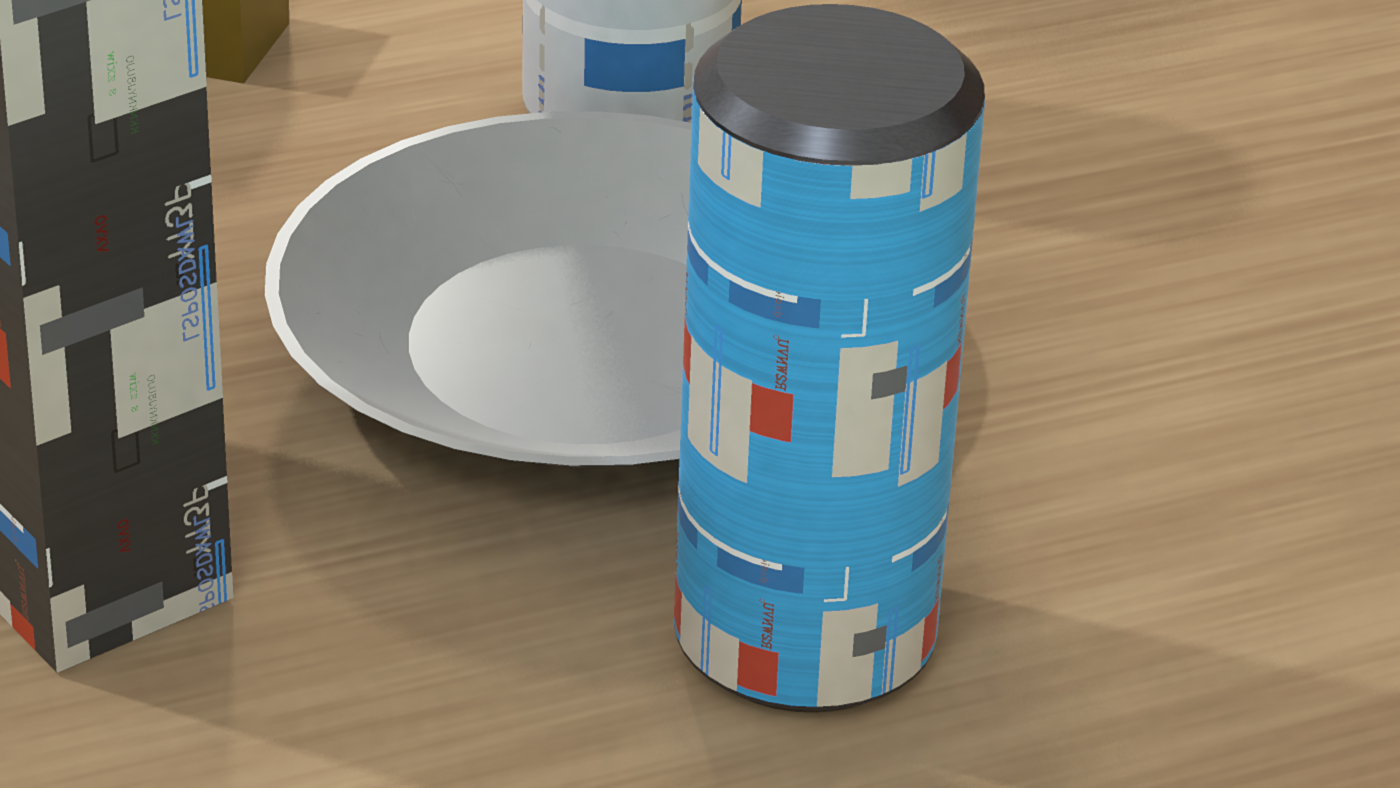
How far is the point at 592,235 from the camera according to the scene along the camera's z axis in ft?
2.795

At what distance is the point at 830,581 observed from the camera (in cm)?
69.9

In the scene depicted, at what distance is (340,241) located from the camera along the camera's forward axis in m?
0.827

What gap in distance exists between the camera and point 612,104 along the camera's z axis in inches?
34.55

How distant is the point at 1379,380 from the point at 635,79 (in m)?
0.189

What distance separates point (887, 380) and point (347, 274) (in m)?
0.187

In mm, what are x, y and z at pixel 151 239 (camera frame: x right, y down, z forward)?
(-102, -29, 685)

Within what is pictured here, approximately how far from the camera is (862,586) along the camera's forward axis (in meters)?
0.701

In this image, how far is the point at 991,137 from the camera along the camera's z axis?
904 mm

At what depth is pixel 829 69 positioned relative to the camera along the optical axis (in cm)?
66.2

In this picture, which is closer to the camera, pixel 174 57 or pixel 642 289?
pixel 174 57

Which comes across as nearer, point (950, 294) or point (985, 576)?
point (950, 294)

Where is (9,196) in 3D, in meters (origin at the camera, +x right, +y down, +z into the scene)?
(-0.125, -0.036, 0.662)

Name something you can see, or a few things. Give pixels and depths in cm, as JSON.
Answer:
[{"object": "can", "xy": [822, 351], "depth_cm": 66.8}]

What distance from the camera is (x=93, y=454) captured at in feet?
2.304

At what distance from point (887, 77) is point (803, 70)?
0.050 feet

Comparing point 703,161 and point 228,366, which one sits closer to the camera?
point 703,161

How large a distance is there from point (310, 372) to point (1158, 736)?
0.638ft
